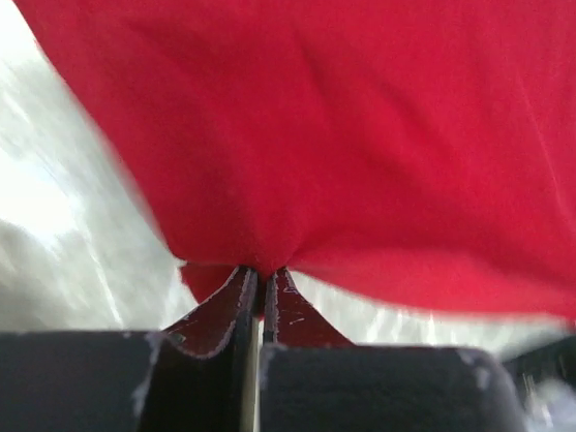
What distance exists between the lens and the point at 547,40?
347mm

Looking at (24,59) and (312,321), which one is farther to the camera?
(24,59)

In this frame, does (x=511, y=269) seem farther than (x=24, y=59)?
Yes

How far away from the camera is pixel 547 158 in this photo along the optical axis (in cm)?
37.6

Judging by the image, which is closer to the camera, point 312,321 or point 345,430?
point 345,430

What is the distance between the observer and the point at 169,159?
23.8 centimetres

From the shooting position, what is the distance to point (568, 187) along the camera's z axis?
410mm

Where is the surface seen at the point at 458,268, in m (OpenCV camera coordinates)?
(0.150, 0.046, 0.356)

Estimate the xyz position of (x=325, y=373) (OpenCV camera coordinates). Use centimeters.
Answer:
(0.3, 1.2, 3.2)

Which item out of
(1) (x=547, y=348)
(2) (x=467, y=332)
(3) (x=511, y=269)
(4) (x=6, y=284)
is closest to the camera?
(4) (x=6, y=284)

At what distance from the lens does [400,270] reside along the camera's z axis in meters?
0.324

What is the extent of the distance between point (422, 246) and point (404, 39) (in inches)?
6.26

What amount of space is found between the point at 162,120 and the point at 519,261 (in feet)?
1.149

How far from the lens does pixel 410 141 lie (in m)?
0.313

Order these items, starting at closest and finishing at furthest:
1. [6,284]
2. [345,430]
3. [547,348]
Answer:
[345,430], [6,284], [547,348]

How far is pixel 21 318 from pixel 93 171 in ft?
0.344

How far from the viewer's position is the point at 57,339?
33mm

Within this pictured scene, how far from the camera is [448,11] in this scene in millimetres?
297

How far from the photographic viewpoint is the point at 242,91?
0.254 meters

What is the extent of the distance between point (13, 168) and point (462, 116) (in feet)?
1.044

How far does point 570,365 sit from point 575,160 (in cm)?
30.9

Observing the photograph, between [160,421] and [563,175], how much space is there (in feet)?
1.537

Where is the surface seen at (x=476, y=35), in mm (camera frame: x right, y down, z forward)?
(146, -140, 312)
